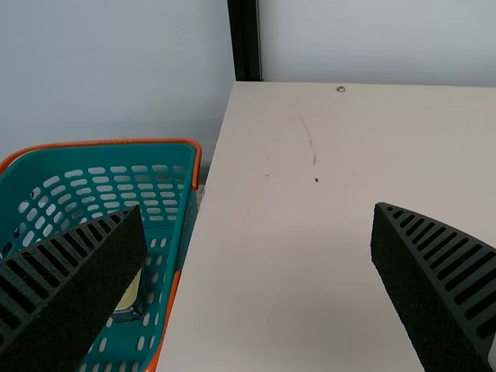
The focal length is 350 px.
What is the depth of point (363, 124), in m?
0.477
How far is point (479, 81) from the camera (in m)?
0.582
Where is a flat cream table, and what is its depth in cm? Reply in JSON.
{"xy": [281, 286], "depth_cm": 31.5}
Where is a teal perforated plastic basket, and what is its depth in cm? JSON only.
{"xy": [163, 216], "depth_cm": 63.8}
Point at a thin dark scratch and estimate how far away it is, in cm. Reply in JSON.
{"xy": [308, 134], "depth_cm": 46.2}
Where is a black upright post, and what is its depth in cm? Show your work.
Pixel: (245, 39)
Endpoints: (232, 41), (259, 40)
Span in the image = √((259 − 232)² + (41 − 40)²) = 27 px
True span ≈ 4.1 cm
Depth = focal length × true span / span in the image = 350 × 4.1 / 27 = 53.1 cm
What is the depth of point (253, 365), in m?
0.270
